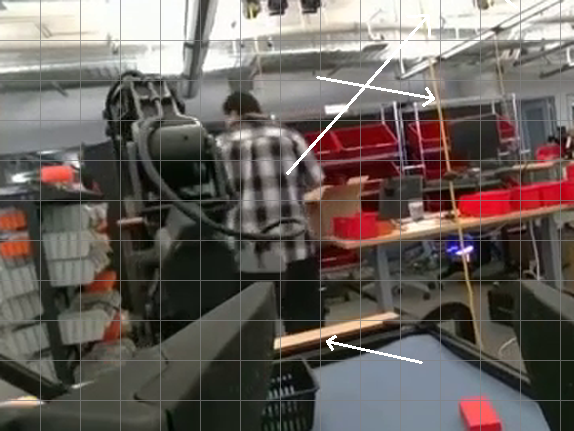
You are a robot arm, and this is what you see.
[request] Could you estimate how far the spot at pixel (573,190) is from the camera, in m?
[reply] 2.74 m
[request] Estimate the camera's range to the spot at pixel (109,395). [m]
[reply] 0.06 m
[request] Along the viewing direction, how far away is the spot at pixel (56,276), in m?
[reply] 2.58 m
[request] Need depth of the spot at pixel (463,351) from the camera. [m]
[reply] 0.66 m
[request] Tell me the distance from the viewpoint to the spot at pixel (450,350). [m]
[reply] 0.70 m
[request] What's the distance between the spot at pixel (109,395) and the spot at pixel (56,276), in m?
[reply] 2.75 m
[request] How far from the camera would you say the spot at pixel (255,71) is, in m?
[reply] 4.81 m
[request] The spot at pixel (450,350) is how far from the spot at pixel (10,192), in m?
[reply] 2.32 m
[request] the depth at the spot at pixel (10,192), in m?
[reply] 2.47 m
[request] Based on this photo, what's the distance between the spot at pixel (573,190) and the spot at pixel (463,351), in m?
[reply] 2.51 m
